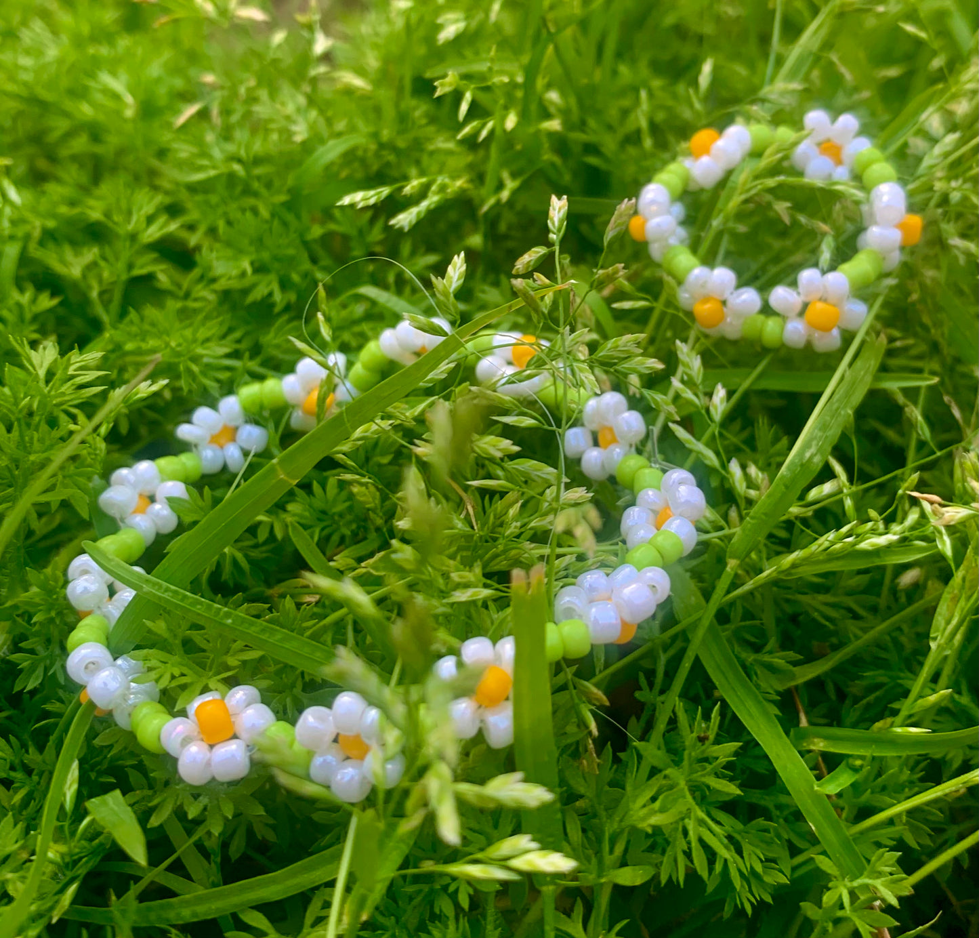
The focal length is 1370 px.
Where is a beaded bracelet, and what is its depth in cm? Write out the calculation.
Location: (351, 717)
Edge pixels: (66, 667), (688, 477)
Size in pixels = √((688 − 66)² + (667 − 477)²) = 650 px
Real size ≈ 6.5 cm
Depth = focal length × real size / size in pixels = 1370 × 6.5 / 650 = 13.7 cm
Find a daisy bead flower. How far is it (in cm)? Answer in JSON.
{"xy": [347, 747], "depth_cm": 12.9}
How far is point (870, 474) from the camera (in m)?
0.164
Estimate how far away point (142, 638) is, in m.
0.139
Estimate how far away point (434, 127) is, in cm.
18.1
